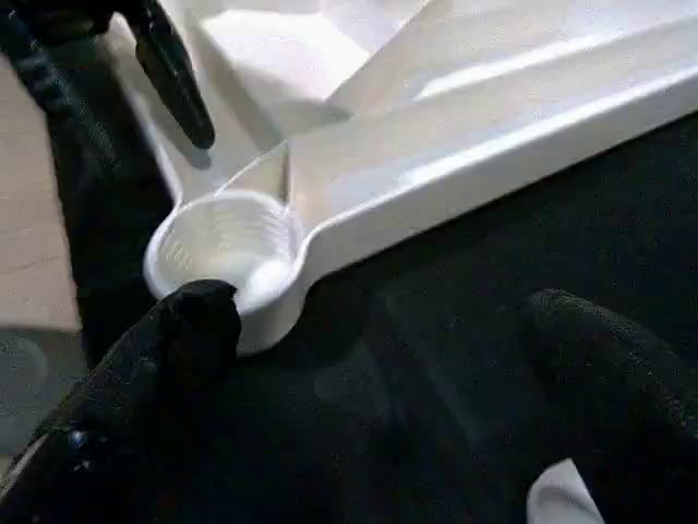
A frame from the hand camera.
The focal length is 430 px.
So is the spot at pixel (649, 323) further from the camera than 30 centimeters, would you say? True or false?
False.
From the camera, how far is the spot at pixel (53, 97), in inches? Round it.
9 inches.
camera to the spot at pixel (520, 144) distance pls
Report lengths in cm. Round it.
21 centimeters.
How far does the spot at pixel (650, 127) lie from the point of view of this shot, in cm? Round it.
28 centimeters.
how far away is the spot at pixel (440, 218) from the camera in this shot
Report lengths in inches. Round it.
8 inches.
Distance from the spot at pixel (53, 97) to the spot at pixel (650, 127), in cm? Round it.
36 centimeters.
